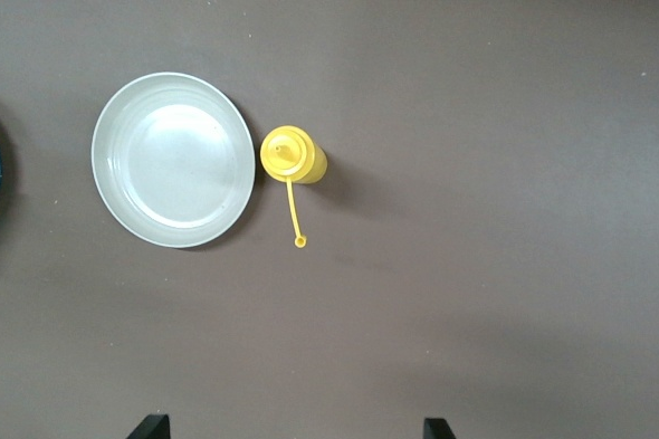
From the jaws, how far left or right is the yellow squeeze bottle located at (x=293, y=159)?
Roughly 0.017 m to the left for the yellow squeeze bottle located at (x=293, y=159).

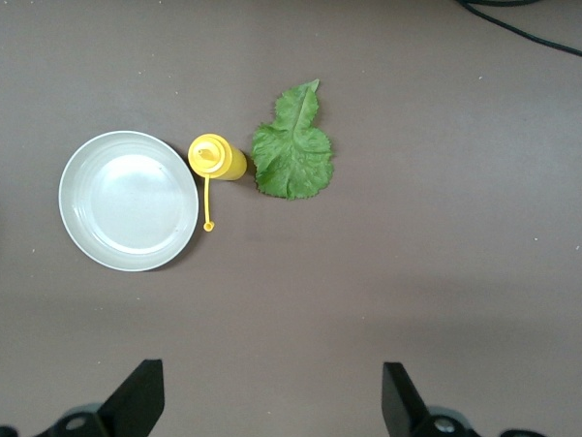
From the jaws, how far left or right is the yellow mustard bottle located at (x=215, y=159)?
Roughly 0.077 m to the left for the yellow mustard bottle located at (x=215, y=159).

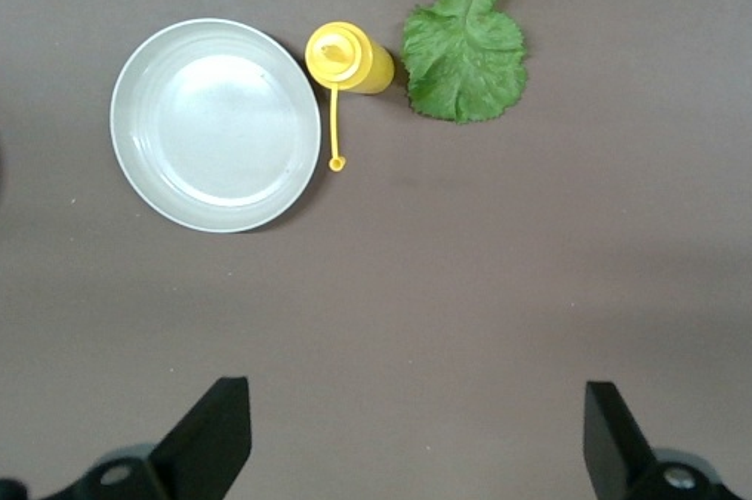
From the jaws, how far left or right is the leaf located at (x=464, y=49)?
Roughly 0.018 m to the right for the leaf located at (x=464, y=49).

